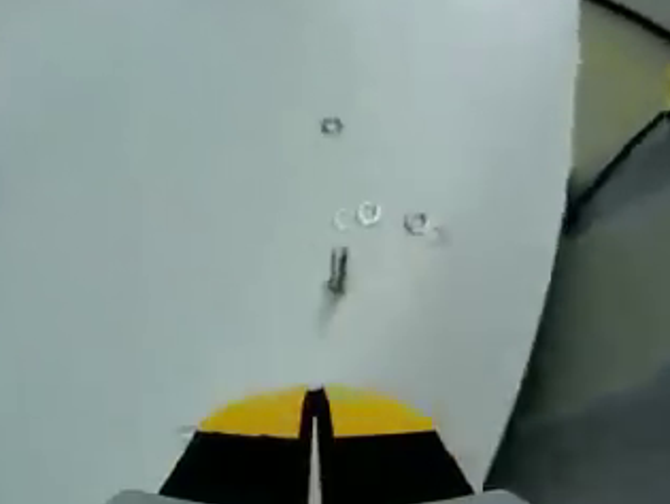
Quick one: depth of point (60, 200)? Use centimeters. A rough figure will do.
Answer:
34
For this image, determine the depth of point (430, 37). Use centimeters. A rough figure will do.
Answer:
45
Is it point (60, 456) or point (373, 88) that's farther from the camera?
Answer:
point (373, 88)
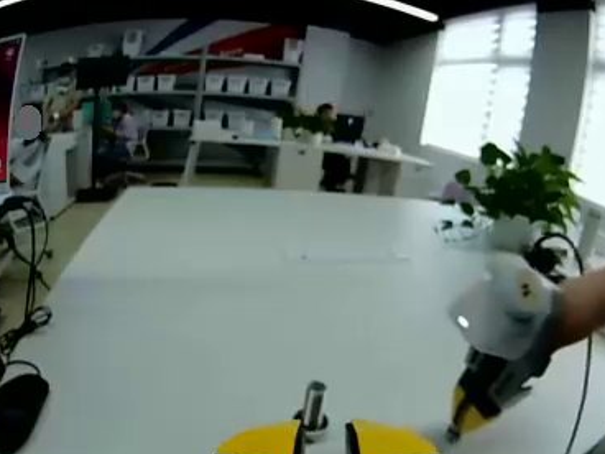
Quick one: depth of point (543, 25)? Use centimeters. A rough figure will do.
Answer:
235
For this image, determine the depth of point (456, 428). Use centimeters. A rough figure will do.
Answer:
31
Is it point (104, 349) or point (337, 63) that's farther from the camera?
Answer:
point (337, 63)
